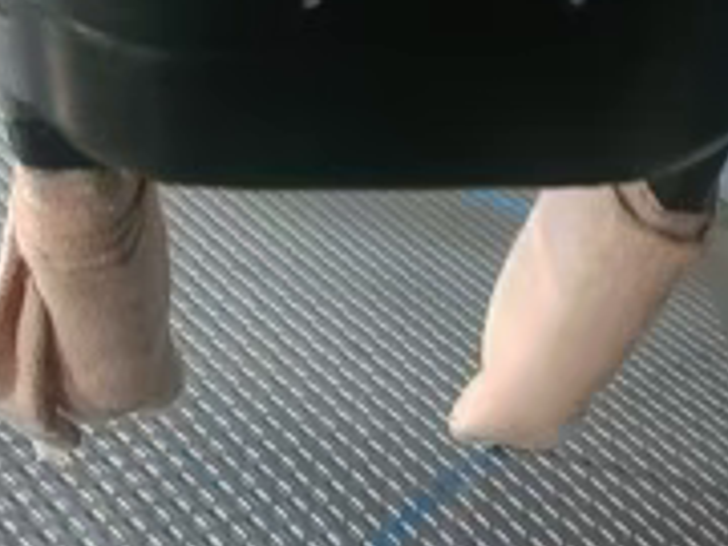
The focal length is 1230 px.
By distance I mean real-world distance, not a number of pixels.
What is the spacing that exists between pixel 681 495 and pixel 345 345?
0.218 m

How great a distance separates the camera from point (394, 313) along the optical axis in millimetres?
821

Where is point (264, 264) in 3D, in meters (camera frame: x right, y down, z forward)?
(-0.067, -0.006, 0.830)

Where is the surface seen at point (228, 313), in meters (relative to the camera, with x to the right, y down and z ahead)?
(-0.086, 0.026, 0.776)

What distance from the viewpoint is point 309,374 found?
74.3cm

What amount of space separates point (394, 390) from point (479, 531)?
118 mm

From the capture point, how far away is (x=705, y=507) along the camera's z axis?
2.395 ft

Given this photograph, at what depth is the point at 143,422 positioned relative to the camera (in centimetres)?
66.9

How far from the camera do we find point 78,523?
59.9 cm

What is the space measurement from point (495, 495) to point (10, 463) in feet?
0.877

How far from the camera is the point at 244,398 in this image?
0.709 meters

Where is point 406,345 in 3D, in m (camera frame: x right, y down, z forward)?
(0.027, 0.047, 0.792)

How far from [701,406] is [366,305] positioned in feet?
0.743

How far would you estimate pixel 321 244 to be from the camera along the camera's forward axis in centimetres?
87.0

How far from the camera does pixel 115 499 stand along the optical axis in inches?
24.29

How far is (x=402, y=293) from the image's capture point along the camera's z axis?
84.2 centimetres
